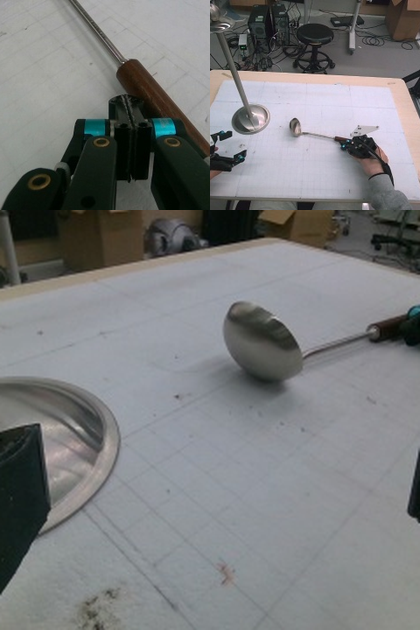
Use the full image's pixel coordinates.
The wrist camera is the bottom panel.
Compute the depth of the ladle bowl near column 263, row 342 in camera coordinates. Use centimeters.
26.6
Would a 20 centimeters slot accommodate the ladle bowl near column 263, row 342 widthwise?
yes
